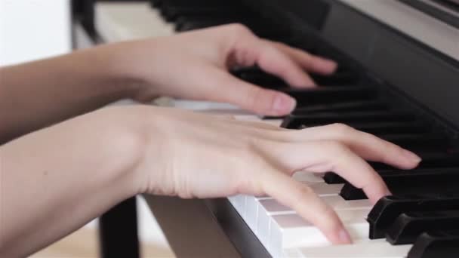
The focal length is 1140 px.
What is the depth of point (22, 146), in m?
0.647
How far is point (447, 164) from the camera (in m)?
0.676
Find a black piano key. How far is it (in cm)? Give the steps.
Position in the image: (344, 118)
Opposite edges: (282, 121), (412, 115)
Size in pixels = sqrt((412 - 282)**2 + (121 - 115)**2) = 130 px
Physical size ~ 8.5 cm
Distance = focal length * physical size / size in pixels = 1140 * 8.5 / 130 = 74.5 cm
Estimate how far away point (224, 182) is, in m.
0.636
